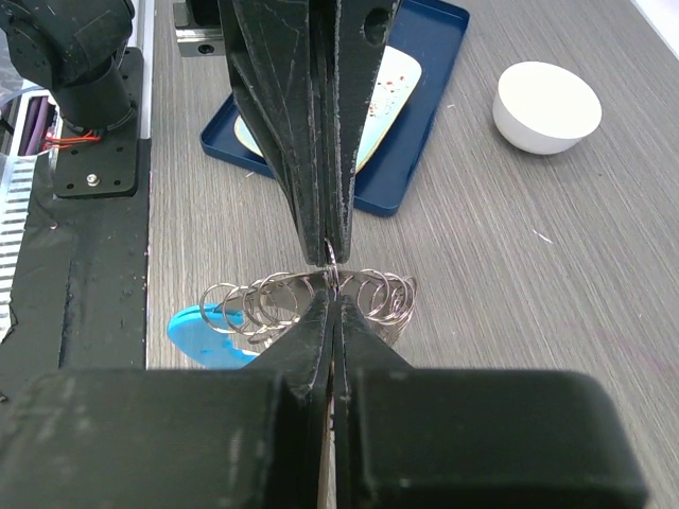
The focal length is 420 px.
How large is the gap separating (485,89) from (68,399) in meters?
0.551

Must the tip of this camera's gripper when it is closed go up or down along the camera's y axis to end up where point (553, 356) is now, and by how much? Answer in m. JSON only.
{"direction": "down", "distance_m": 0.070}

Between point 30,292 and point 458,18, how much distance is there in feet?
1.912

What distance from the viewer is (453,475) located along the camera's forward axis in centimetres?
3.0

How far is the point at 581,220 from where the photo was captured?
16.75 inches

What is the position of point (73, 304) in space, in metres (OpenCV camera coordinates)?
(-0.214, 0.041, 0.329)

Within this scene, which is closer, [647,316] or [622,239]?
[647,316]

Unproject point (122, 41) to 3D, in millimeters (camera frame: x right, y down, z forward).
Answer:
(-183, -177, 343)

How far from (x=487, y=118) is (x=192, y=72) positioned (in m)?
0.340

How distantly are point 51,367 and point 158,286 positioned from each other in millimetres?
94

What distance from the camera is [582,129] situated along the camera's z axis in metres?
0.420

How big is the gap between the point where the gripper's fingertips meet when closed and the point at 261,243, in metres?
0.237

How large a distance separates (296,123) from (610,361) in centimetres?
36.7

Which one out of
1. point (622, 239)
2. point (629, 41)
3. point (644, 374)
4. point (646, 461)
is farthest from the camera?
point (629, 41)

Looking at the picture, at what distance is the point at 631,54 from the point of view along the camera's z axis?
56.8 centimetres

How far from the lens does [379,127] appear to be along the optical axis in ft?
1.381

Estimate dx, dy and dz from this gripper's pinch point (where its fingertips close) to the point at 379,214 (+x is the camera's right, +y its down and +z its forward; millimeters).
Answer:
(39, -55, 248)

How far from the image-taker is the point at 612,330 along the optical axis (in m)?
0.371

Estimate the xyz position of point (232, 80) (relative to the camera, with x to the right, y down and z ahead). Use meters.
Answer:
(-0.042, -0.068, 0.161)

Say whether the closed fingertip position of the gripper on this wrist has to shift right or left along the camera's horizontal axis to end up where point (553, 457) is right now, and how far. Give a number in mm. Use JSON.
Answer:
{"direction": "right", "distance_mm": 18}

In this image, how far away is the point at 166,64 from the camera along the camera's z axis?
46.6 cm

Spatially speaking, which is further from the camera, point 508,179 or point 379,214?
point 508,179

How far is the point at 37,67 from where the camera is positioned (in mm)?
315

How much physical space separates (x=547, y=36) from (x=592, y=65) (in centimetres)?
7.2

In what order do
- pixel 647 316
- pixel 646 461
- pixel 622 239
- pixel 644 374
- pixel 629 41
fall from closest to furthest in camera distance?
pixel 646 461 → pixel 644 374 → pixel 647 316 → pixel 622 239 → pixel 629 41

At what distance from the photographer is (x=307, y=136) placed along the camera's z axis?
4.87 inches

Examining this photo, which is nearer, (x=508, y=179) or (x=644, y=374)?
(x=644, y=374)
